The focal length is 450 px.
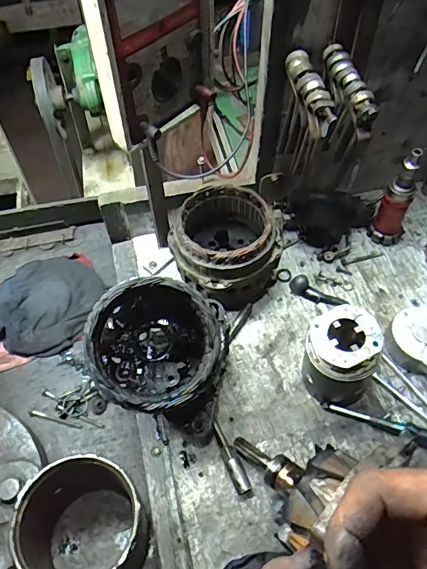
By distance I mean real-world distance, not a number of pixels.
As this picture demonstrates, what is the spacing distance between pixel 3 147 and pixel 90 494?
871mm

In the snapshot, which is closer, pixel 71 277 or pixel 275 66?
pixel 275 66

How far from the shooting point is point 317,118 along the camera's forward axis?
0.457 meters

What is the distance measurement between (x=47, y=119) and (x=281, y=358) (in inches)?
21.09

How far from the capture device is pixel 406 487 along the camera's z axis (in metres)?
0.202

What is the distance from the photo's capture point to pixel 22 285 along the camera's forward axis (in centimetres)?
69.3

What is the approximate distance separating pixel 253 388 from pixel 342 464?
0.162 m

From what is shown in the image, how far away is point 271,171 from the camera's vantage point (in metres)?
0.645

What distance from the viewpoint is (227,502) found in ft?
1.594

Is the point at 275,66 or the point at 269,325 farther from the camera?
the point at 269,325

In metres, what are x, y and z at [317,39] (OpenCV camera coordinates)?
(0.112, -0.266, 0.492)

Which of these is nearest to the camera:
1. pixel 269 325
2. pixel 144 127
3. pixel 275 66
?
pixel 144 127

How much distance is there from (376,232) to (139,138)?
400mm

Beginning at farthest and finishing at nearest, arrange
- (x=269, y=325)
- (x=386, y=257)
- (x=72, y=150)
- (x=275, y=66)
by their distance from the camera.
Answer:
(x=72, y=150), (x=386, y=257), (x=269, y=325), (x=275, y=66)

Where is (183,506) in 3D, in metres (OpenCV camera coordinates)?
(-0.032, 0.238, 0.486)

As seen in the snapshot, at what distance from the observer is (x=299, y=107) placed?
0.495 metres

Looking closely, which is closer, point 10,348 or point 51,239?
point 10,348

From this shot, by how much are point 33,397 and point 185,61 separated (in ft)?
1.445

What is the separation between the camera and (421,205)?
730mm

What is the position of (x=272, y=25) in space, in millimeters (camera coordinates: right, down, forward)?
(61, -267, 467)

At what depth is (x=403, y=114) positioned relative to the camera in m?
0.623

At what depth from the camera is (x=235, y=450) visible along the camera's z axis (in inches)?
19.85

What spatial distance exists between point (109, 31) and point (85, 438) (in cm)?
44.5
